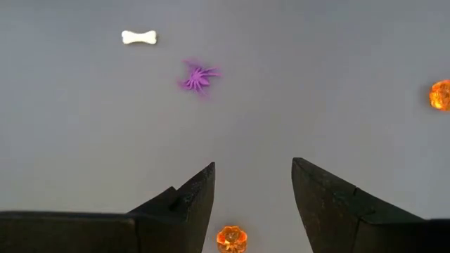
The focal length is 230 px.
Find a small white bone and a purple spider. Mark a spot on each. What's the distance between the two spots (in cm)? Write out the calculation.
Small white bone: pixel (131, 37), depth ≈ 17.0 cm
Purple spider: pixel (197, 80), depth ≈ 17.3 cm
Difference across the image ≈ 5.9 cm
Depth difference = 17.3 - 17.0 = 0.3 cm
Total distance = √(difference across the image² + depth difference²) = √(5.9² + 0.3²) = 5.9 cm
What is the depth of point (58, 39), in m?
0.171
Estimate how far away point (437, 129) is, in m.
0.183
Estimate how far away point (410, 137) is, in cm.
18.2
